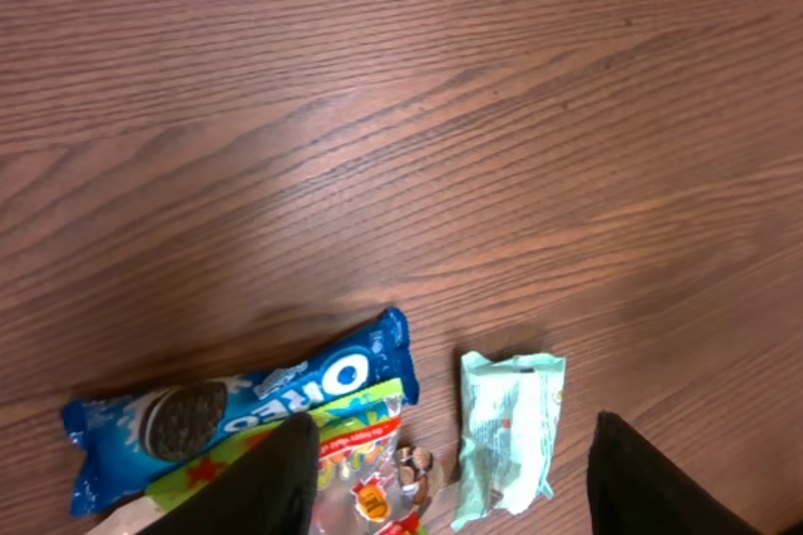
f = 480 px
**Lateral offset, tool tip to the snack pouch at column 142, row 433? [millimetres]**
left 159 mm

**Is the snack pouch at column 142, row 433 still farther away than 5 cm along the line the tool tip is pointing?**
yes

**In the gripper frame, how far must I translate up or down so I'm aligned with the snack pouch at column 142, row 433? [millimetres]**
down 116 mm

